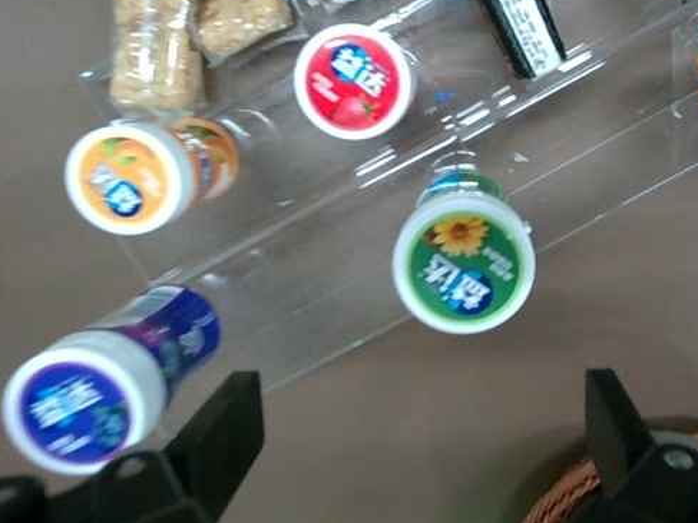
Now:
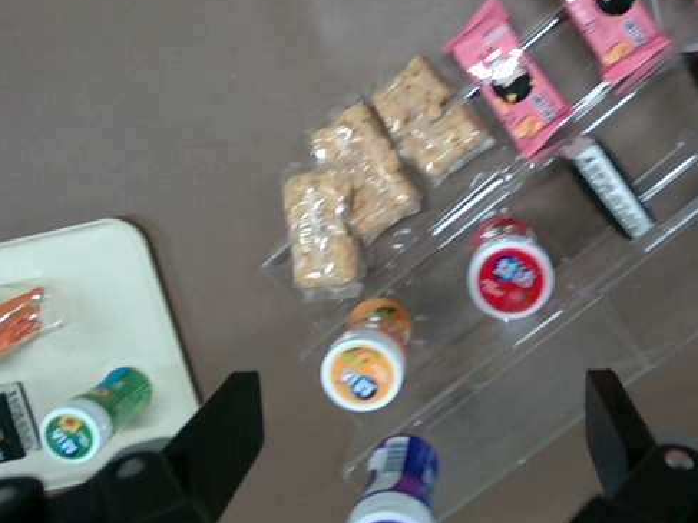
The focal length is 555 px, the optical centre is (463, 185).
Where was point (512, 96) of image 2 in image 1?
out of view
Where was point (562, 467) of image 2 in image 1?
[415, 405]
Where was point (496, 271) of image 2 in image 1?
[334, 64]
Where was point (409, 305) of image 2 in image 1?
[263, 169]
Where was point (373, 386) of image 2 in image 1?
[137, 198]
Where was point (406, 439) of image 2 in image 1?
[178, 290]
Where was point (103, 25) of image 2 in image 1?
out of view
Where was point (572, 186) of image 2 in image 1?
[488, 58]
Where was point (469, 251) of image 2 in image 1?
hidden
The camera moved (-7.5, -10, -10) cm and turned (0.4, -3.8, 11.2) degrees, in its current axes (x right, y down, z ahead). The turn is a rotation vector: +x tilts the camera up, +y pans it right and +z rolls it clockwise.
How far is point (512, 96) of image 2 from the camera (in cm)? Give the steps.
In image 1: out of view, so can't triangulate
Depth by eye ≈ 44.9 cm
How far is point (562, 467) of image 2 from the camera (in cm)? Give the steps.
In image 1: (415, 405)
Lens distortion: small
Without the rotation = (415, 405) rotated by (-0.4, 3.8, -11.2) degrees = (496, 411)
Parallax in x = 496 - 562 = -66 px
Pixels from centre = 496 - 463 = 33 px
Depth = (focal length * move right - pixels from centre * move ahead) / parallax = (555 * (-7.5) - 33 * (-10)) / (-66) = (-4162.5 - (-330)) / (-66) = -3832.5 / (-66) = 58.1 cm
